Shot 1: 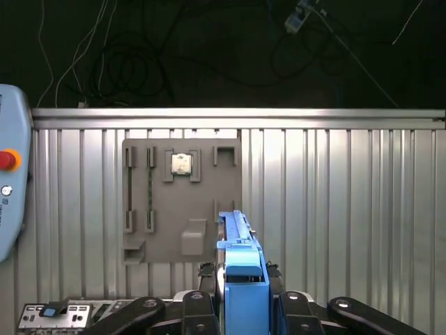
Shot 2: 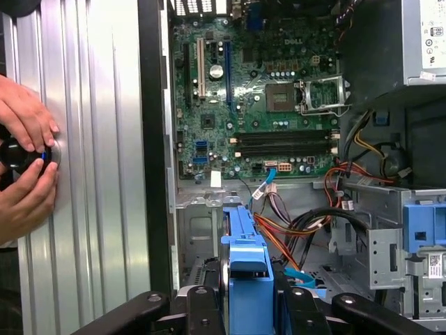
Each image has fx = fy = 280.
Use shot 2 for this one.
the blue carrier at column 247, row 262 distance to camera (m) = 0.125
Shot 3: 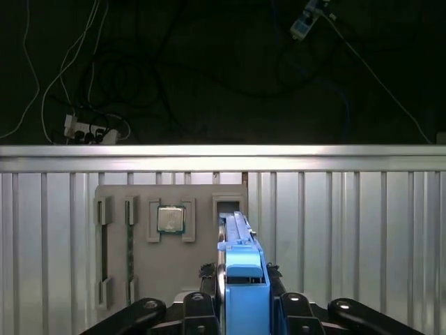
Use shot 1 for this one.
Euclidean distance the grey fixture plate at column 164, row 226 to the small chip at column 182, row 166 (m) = 0.111
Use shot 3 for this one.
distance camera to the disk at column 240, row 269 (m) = 0.137
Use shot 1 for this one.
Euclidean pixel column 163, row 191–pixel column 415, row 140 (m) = 0.461
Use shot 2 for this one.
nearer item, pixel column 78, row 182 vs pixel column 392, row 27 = pixel column 392, row 27
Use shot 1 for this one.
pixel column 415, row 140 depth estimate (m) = 0.494
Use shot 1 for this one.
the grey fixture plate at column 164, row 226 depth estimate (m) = 0.479
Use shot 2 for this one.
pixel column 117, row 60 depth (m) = 0.429
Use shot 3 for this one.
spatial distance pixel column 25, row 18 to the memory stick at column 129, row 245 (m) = 1.351
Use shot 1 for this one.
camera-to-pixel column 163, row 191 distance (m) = 0.477
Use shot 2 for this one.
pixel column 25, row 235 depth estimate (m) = 0.437
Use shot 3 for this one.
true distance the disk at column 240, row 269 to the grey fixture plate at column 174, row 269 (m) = 0.260
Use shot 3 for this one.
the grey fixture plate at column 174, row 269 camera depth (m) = 0.373
